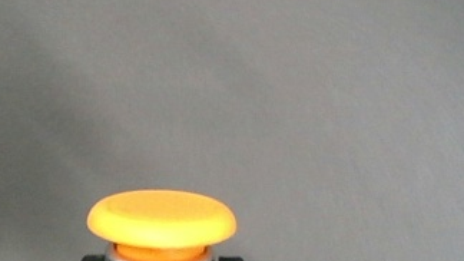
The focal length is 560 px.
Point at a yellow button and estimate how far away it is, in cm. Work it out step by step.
Location: (152, 220)
Edges: (88, 219), (235, 219)
Size in pixels = 235 - 88 = 147 px
Physical size ≈ 3.9 cm
Depth = focal length · physical size / size in pixels = 560 · 3.9 / 147 = 14.9 cm
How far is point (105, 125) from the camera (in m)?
0.258
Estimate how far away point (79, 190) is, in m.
0.262
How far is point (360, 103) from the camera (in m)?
0.256
